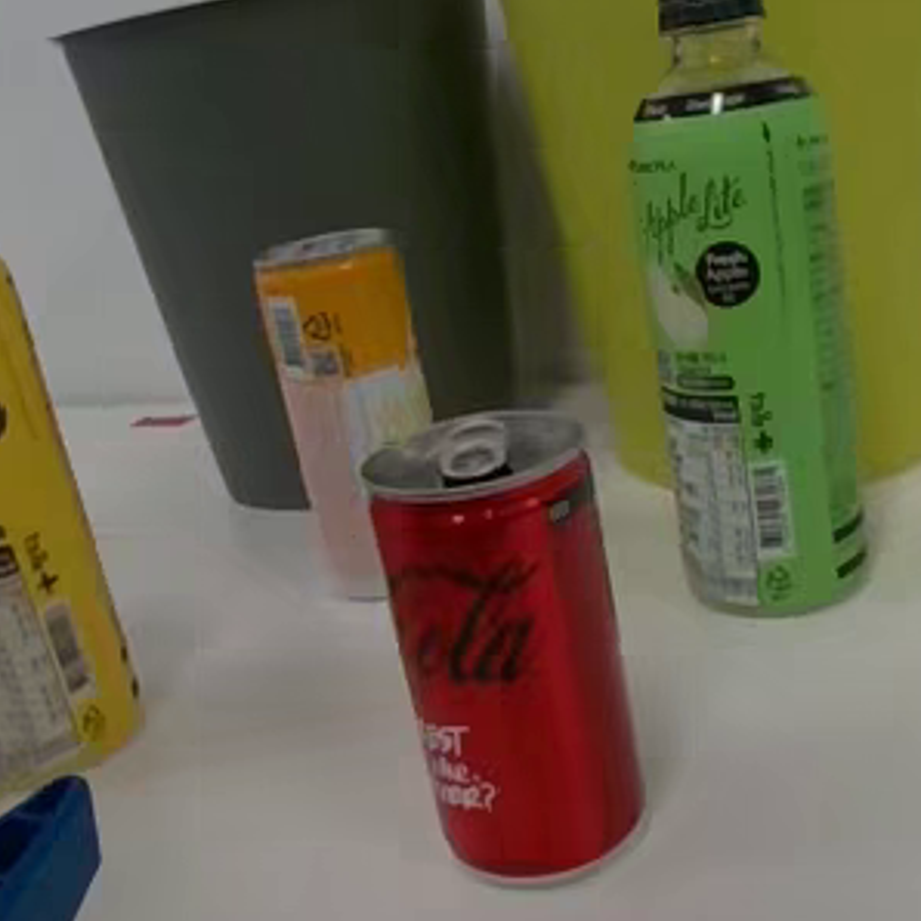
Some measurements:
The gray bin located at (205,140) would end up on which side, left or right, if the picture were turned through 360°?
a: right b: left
b
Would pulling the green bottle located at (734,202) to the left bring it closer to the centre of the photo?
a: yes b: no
a
